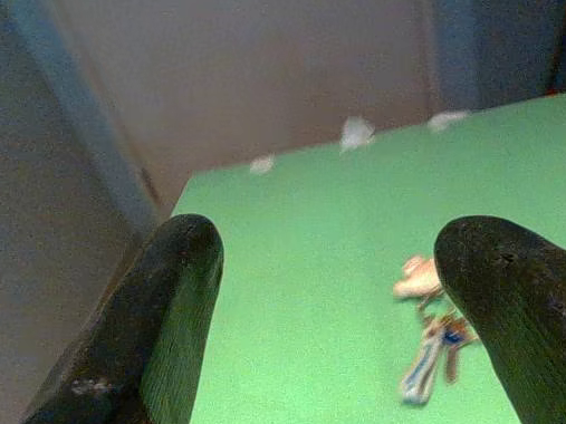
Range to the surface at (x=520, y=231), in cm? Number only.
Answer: 8.0
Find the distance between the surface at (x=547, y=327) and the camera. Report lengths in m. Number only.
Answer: 0.065
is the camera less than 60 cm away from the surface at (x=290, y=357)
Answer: yes
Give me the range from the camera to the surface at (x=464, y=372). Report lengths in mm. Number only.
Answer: 277
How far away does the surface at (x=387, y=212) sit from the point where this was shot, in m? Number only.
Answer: 0.457
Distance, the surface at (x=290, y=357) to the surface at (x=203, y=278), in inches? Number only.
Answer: 10.3
